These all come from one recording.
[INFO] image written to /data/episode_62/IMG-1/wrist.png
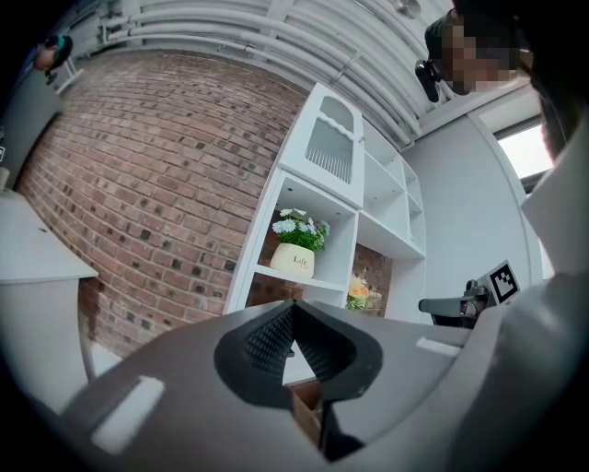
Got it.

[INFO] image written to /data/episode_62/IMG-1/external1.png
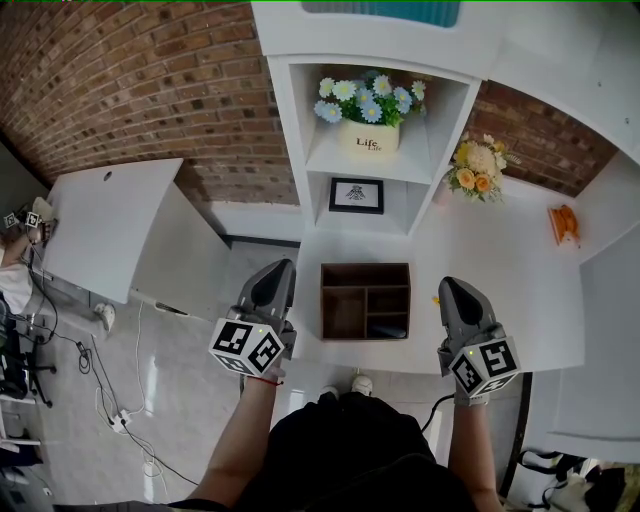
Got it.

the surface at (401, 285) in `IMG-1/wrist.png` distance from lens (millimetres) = 761
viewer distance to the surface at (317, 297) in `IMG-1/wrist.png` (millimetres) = 448
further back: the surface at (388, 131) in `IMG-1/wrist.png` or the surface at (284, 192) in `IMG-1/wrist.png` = surface at (388, 131) in `IMG-1/wrist.png`
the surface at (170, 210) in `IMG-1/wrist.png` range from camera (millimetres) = 456
